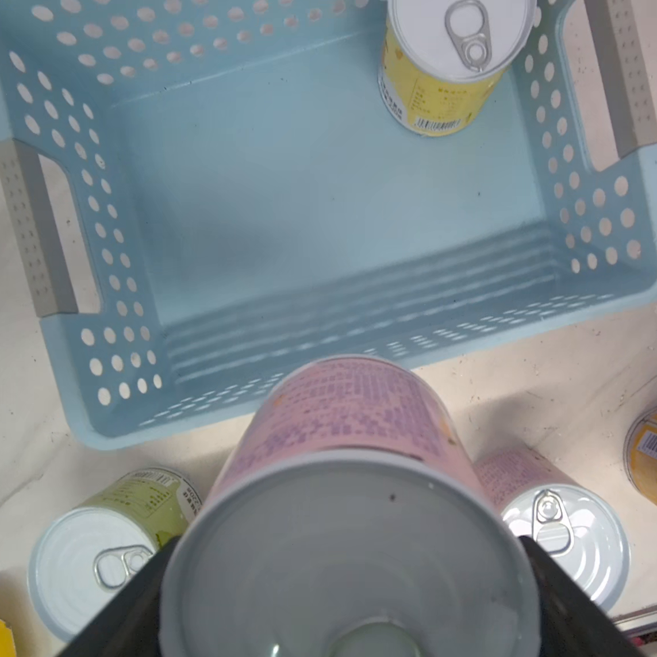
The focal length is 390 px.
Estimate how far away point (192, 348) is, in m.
0.27
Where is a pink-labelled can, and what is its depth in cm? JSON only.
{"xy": [550, 510], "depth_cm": 20.7}
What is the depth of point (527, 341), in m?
0.26
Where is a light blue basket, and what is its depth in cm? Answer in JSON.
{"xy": [290, 233], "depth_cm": 26.1}
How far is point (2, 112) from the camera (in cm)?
18.0
